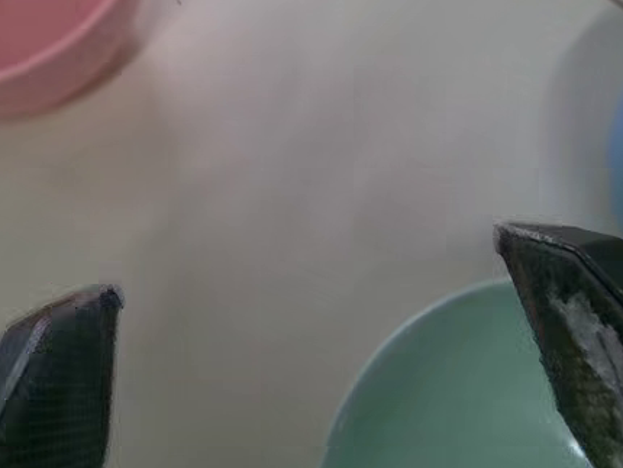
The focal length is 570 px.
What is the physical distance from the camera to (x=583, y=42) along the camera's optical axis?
241 millimetres

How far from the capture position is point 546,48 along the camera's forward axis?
23.7 cm

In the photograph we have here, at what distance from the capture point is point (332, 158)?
20.9 centimetres

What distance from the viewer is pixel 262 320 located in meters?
0.188

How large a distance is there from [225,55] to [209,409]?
12.8cm

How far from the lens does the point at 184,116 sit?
0.205 m

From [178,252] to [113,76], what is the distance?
7.3 centimetres

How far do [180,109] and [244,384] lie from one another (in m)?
0.100

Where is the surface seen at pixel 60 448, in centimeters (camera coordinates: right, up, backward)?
(-3.3, -2.9, -7.3)

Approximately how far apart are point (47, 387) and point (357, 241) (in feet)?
0.462

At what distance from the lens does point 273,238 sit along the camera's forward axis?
0.646 feet

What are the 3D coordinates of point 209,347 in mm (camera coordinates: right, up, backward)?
(-33, -37, -182)

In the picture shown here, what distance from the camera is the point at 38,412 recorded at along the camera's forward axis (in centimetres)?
6.9

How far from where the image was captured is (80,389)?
81 mm

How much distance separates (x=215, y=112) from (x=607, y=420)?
0.163 m

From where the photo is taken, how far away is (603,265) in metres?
0.078

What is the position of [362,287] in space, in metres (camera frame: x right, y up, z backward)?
(0.017, -0.018, -0.197)

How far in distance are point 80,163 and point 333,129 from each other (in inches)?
3.62
